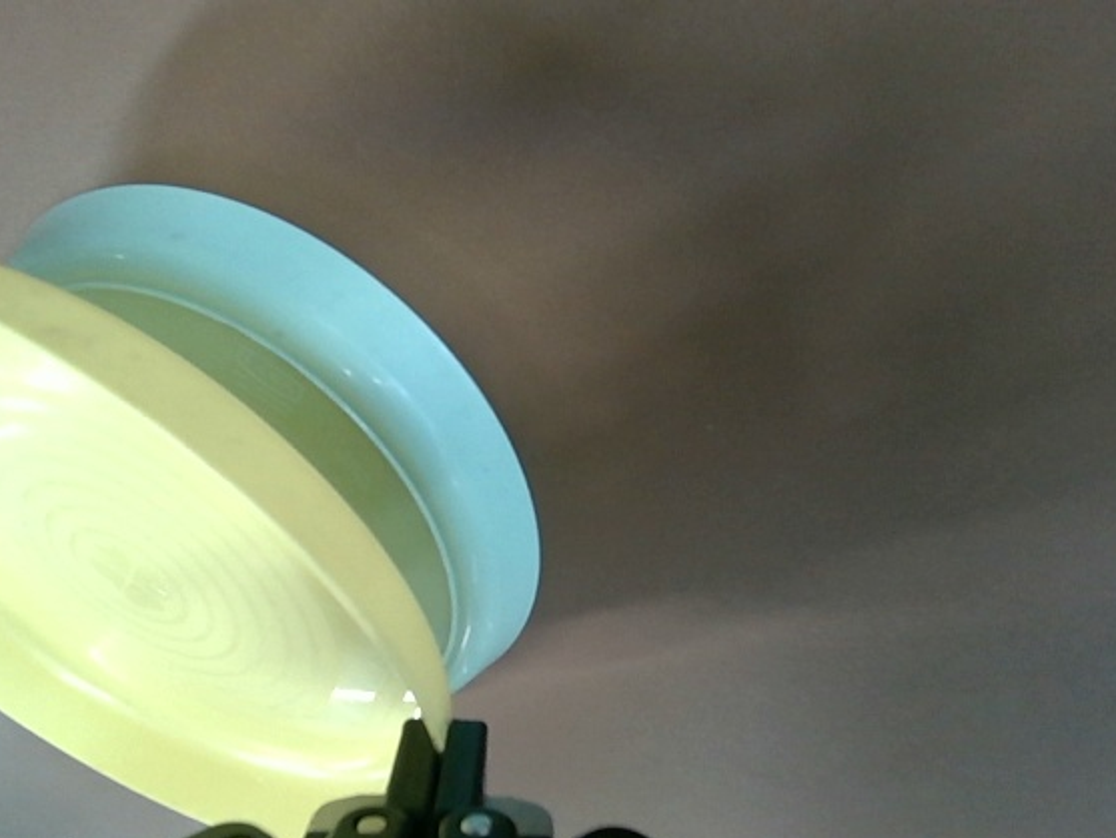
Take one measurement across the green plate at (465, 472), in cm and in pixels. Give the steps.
Actual span ~ 15.3 cm
Edge pixels: (108, 187), (533, 595)
Apparent span = sqrt((533 - 108)**2 + (595 - 187)**2) = 589 px
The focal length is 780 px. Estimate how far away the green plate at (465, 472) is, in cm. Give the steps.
Distance from the camera = focal length * actual span / apparent span = 780 * 15.3 / 589 = 20.3 cm
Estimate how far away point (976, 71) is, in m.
0.117
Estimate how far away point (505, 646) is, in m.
0.238
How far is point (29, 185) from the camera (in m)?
0.202
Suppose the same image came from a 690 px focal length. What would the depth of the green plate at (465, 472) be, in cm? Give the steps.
Distance from the camera = focal length * actual span / apparent span = 690 * 15.3 / 589 = 17.9 cm
